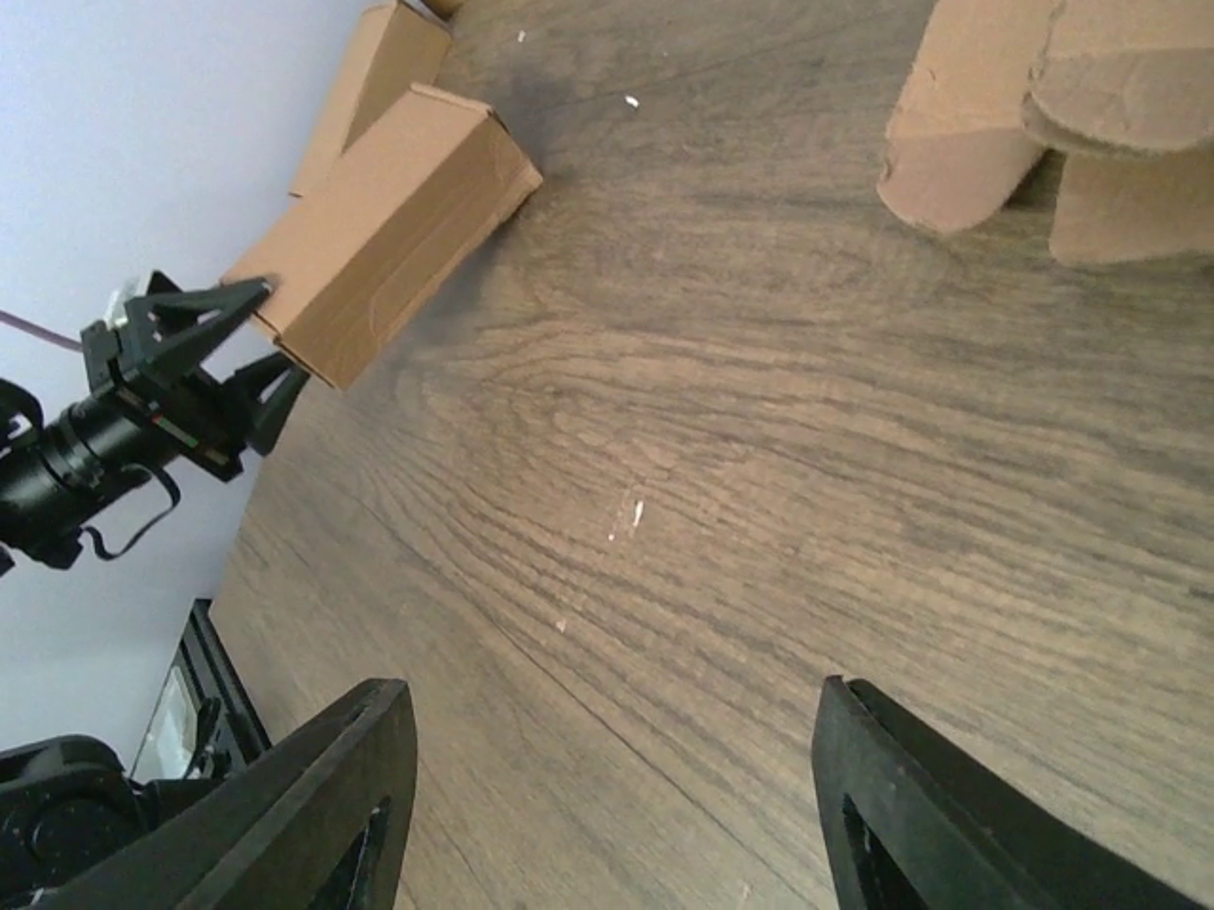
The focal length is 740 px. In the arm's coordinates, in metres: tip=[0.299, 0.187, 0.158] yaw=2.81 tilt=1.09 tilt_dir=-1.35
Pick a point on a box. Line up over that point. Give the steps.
Box: pixel (437, 175)
Spot straight below the gripper: (1019, 754)
Gap right in the picture ≈ -0.221 m
Gap up in the picture ≈ 0.305 m
Picture right, in the arm's axes = (cos(yaw), sin(yaw)) = (cos(2.81), sin(2.81)) = (-0.946, 0.326)
Picture up, in the arm's axes = (-sin(yaw), cos(yaw)) = (-0.326, -0.946)
Move = gap right * picture right + gap up * picture up = -0.221 * (-0.946, 0.326) + 0.305 * (-0.326, -0.946) = (0.110, -0.361) m
New position = tip + move = (0.299, 0.187) + (0.110, -0.361) = (0.409, -0.174) m
Length of the move = sqrt(0.110^2 + (-0.361)^2) = 0.377 m
Lined up already (within 0.02 m)? 0.377 >= 0.02, so no
